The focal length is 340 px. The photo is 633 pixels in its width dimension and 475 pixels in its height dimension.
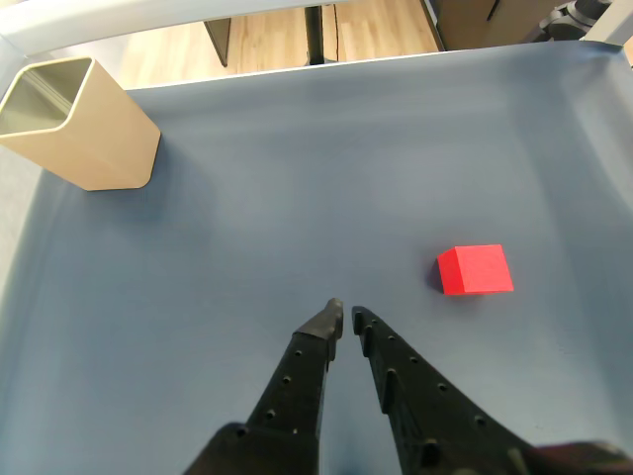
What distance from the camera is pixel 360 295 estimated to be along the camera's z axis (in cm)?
23.0

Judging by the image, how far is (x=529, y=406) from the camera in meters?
0.19

